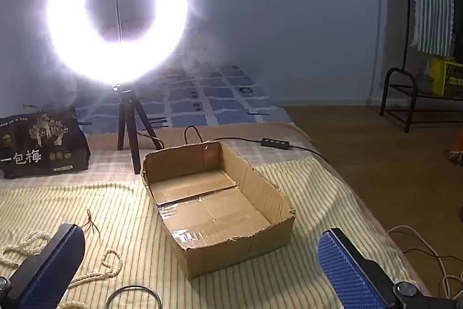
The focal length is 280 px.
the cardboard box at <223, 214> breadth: 18 centimeters
